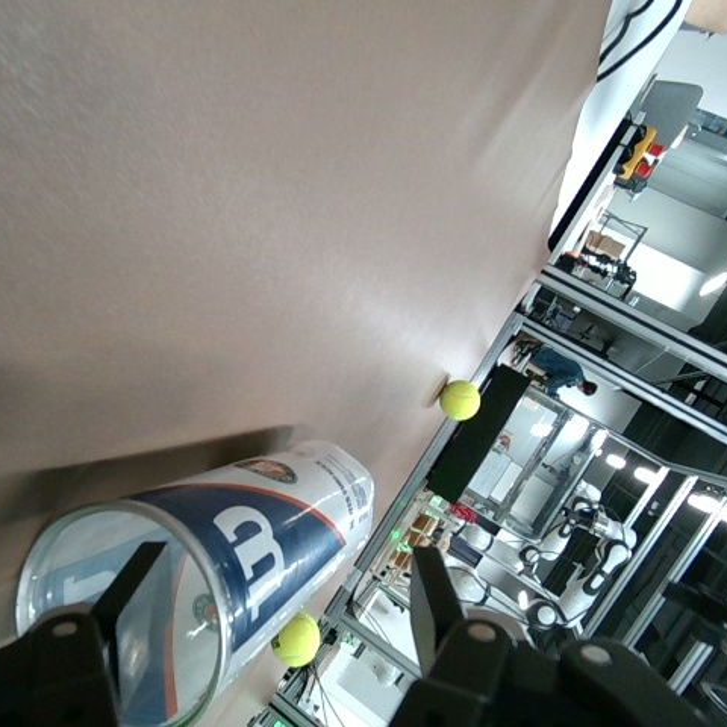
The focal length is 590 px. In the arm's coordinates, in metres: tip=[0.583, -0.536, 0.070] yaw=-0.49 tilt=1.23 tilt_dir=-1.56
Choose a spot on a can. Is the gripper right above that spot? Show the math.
Can: pixel (246, 553)
Where the gripper would land: (97, 446)
Error right in the image ≈ 0.004 m
Error up in the image ≈ -0.026 m
Image right, in the arm's axes = (cos(yaw), sin(yaw)) = (cos(-0.49), sin(-0.49)) = (0.882, -0.471)
Image up, in the arm's axes = (-sin(yaw), cos(yaw)) = (0.471, 0.882)
Move = error right × image right + error up × image up = 0.004 × (0.882, -0.471) + (-0.026) × (0.471, 0.882) = (-0.009, -0.025) m
Goal = tip + move = (0.583, -0.536) + (-0.009, -0.025) = (0.574, -0.561) m
Length of the move = √((-0.009)² + (-0.025)²) = 0.027 m
Lined up (within 0.02 m)? 0.027 ≥ 0.02, so no
